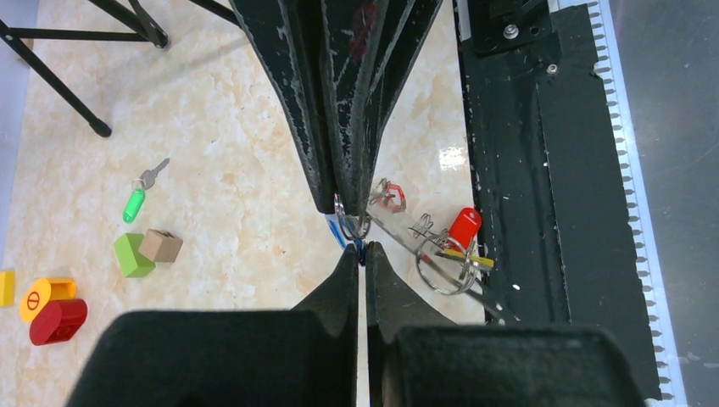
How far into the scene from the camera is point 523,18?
1.113 ft

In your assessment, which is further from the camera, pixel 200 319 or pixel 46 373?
pixel 46 373

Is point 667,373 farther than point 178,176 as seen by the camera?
No

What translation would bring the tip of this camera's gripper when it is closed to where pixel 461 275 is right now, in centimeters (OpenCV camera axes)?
(8.6, 4.5, 17.9)

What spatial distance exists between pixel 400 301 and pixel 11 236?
0.734 meters

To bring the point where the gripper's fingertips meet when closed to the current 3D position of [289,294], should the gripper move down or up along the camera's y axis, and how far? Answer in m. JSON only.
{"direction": "down", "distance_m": 0.076}

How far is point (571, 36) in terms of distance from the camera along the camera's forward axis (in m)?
0.327

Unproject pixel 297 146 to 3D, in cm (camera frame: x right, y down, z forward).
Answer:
(-1.8, -1.5, 9.7)

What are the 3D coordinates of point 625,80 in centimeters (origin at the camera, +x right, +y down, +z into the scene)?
(22.0, -10.4, 30.7)

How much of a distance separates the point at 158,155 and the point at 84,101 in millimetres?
198

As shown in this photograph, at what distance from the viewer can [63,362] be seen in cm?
47.9

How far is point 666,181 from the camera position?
28.6 centimetres

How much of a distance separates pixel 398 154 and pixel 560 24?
0.622ft

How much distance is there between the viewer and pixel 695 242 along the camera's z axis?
273mm

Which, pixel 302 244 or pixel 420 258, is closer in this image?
pixel 420 258

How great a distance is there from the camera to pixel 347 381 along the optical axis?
5.5cm

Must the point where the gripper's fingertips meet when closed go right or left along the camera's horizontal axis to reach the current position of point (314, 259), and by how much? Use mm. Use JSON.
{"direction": "left", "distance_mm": 53}

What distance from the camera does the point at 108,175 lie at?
0.510 m

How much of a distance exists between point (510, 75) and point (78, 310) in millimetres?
587

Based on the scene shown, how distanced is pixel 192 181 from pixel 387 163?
0.253 metres

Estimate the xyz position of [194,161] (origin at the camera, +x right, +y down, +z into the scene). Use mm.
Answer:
(-215, -53, 459)

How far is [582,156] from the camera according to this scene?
1.010 feet

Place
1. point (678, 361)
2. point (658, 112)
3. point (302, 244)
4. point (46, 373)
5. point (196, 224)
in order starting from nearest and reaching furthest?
point (678, 361) → point (658, 112) → point (302, 244) → point (196, 224) → point (46, 373)

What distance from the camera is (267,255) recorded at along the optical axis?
401 mm

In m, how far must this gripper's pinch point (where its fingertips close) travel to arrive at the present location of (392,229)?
0.209

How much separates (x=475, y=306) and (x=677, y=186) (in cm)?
18.5

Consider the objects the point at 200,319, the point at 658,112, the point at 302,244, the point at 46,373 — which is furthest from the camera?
the point at 46,373
